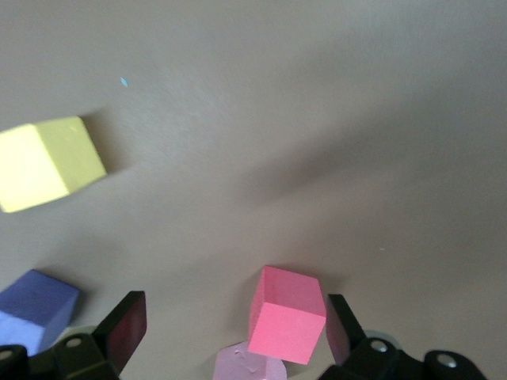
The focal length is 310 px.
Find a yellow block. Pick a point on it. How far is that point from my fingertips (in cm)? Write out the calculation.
Where the fingertips would meet: pixel (236, 309), depth ~ 16.4 cm
Yellow block: pixel (47, 163), depth ~ 23.5 cm
Forward = object depth - fingertip depth = 23.5 - 16.4 = 7.1 cm
Right of the fingertips ~ -15.0 cm
Down from the fingertips ~ -8.5 cm
Distance = sqrt(forward**2 + right**2 + down**2) = sqrt(7.1**2 + (-15.0)**2 + (-8.5)**2) = 18.6 cm
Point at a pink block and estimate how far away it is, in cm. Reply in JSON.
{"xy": [249, 366], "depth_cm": 32.5}
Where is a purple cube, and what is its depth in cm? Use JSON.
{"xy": [32, 304], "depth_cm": 30.5}
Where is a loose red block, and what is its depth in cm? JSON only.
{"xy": [287, 313], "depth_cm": 27.4}
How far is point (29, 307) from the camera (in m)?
0.301
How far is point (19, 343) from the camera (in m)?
0.296
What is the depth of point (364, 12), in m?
0.252
